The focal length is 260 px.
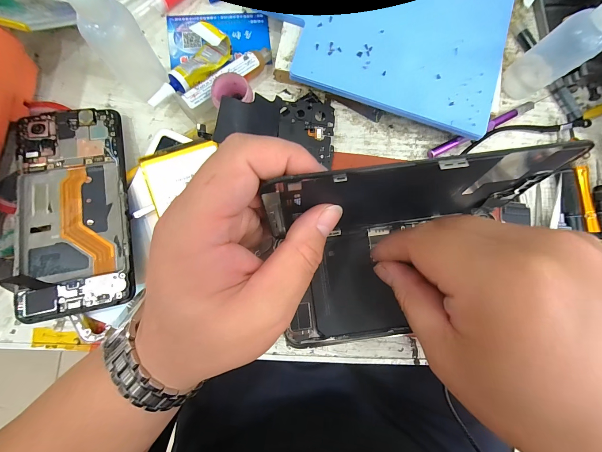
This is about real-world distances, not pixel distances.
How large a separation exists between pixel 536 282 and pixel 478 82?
20.7 cm

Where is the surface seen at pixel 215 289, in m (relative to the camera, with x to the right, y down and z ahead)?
(-0.036, 0.026, 0.108)

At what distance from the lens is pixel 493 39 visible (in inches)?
8.98

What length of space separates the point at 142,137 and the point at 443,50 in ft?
0.872

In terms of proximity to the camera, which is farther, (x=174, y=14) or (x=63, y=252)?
(x=174, y=14)

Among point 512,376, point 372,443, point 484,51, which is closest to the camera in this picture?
point 512,376

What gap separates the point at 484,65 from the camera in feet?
0.735

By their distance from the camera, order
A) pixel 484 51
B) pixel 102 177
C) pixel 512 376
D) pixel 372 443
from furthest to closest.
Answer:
pixel 372 443 > pixel 484 51 > pixel 102 177 > pixel 512 376

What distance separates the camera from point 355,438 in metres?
0.284

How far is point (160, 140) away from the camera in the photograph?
0.205 meters

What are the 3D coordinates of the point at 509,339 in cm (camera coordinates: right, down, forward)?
(7.1, 3.9, 8.9)

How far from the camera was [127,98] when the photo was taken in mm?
225

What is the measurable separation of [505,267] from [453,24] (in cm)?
24.2

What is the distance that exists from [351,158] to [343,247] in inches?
3.55

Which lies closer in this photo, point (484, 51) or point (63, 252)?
point (63, 252)

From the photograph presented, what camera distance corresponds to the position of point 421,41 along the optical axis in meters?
0.224

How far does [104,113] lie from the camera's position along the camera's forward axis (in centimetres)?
20.8

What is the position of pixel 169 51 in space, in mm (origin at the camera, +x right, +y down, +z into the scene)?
(-116, -154, 231)

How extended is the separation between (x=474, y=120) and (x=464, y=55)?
0.196ft

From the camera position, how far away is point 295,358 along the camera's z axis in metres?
0.206

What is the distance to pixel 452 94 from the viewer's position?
218 millimetres

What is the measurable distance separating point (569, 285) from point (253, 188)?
11.7cm

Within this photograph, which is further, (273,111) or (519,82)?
(519,82)
